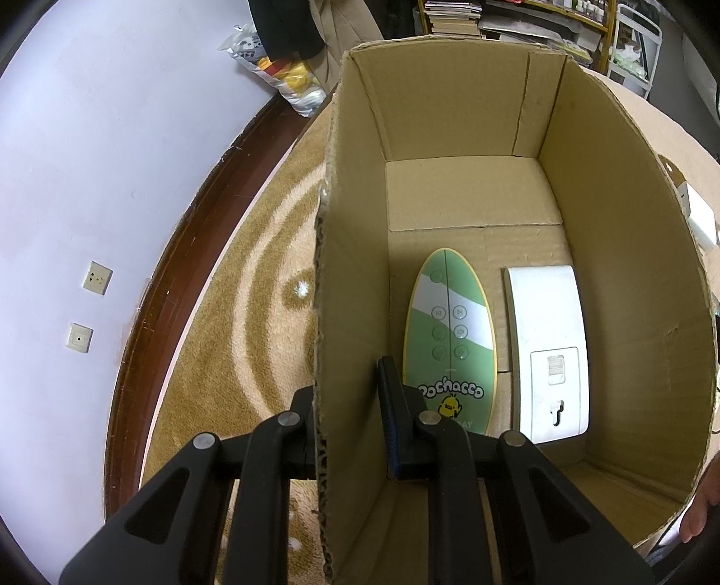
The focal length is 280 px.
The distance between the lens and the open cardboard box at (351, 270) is 97 mm.
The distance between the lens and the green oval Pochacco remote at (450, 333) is 152 mm.
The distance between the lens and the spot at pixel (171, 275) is 821 mm.
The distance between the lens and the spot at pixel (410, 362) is 153 mm.
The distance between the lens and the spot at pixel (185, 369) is 215 mm.
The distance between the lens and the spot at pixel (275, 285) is 217 mm.
